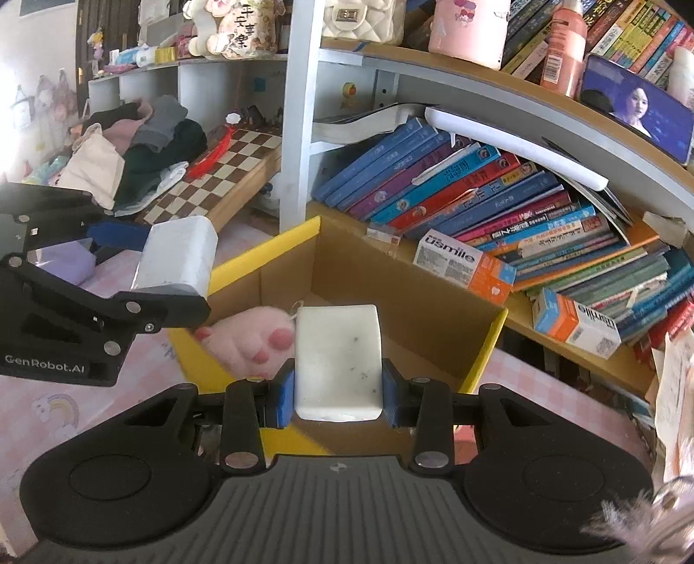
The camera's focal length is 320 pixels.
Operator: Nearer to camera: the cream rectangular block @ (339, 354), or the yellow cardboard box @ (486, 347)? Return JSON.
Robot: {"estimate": "cream rectangular block"}
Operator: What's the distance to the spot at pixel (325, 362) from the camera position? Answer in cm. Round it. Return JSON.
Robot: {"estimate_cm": 13}
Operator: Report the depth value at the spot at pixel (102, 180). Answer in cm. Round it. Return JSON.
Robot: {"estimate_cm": 41}
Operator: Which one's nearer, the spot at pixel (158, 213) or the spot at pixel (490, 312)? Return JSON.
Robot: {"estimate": "spot at pixel (490, 312)"}
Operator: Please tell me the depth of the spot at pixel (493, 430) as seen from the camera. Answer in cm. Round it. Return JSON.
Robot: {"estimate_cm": 6}
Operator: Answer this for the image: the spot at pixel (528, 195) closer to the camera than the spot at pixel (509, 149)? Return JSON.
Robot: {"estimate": false}
